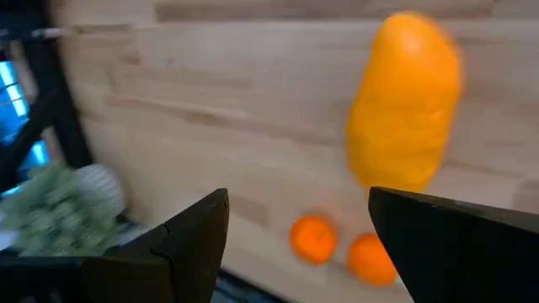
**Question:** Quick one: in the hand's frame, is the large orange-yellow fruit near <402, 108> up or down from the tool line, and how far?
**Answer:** up 1.0in

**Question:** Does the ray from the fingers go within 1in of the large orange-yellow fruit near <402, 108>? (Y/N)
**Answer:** N

